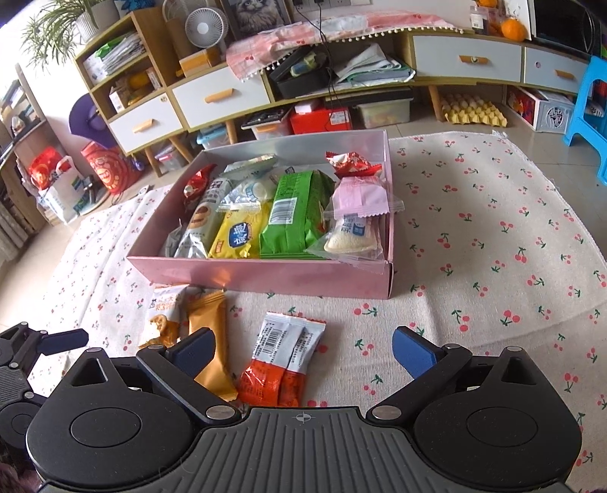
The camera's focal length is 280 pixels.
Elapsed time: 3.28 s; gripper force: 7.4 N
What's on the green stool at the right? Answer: The stool at the right is blue, not green, and nothing can be seen on top of it.
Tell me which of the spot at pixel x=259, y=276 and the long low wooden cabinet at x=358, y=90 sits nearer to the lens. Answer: spot at pixel x=259, y=276
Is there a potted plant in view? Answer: Yes, at the top left
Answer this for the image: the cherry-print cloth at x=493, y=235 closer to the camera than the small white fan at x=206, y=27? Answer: yes
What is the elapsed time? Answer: The elapsed time is 3.28 s.
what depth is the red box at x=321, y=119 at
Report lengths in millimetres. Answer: 973
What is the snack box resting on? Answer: A cherry-print tablecloth
